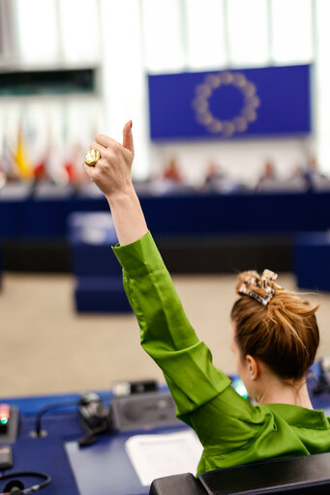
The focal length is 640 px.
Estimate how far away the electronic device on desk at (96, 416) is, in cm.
235.5
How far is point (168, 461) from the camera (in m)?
2.17
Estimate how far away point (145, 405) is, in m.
2.48
